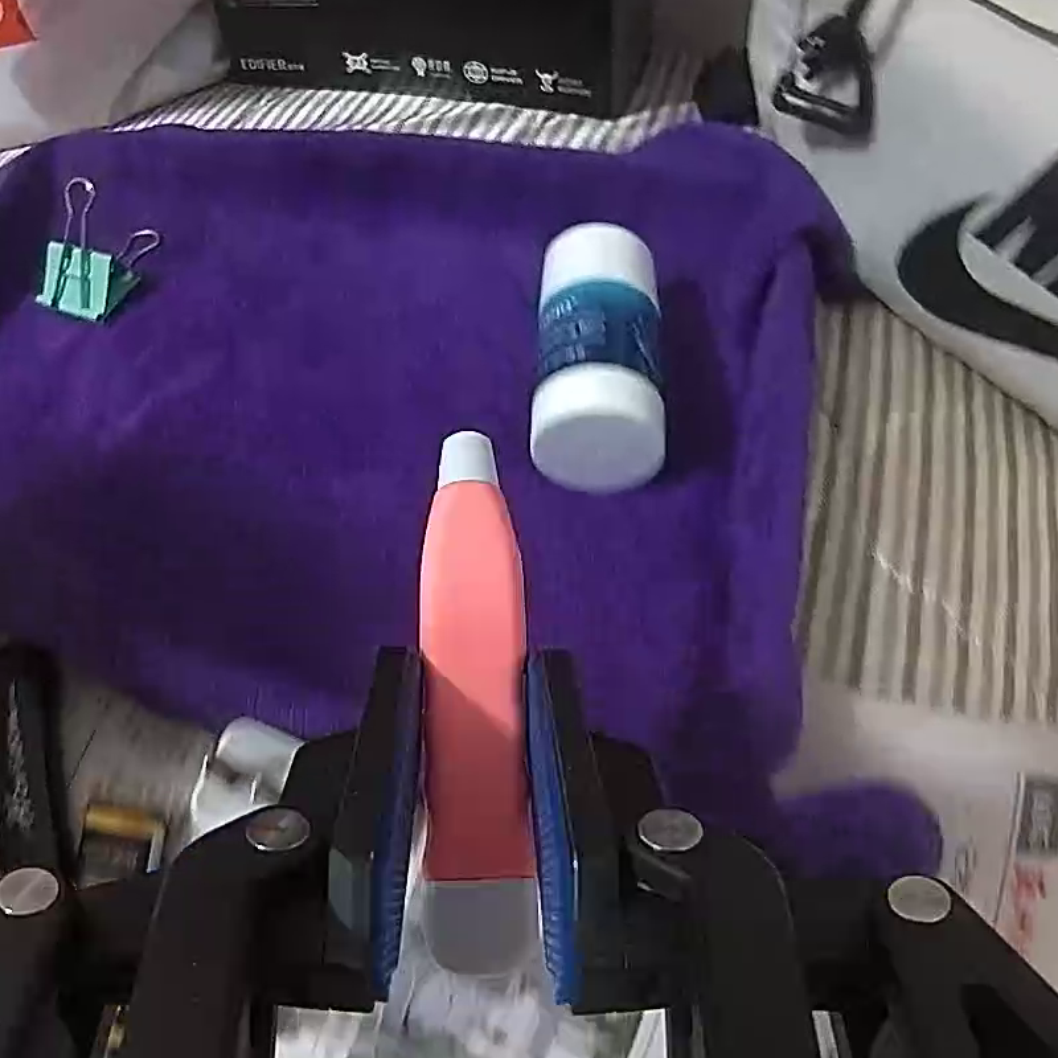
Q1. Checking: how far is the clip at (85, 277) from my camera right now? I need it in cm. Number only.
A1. 28.6

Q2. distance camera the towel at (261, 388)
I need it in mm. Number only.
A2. 261

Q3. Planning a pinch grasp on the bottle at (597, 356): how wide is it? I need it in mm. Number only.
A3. 33

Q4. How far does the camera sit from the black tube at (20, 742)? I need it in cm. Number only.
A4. 18.9

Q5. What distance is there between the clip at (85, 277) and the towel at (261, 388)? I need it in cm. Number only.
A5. 9.8

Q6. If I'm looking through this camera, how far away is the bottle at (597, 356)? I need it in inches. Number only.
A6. 8.3

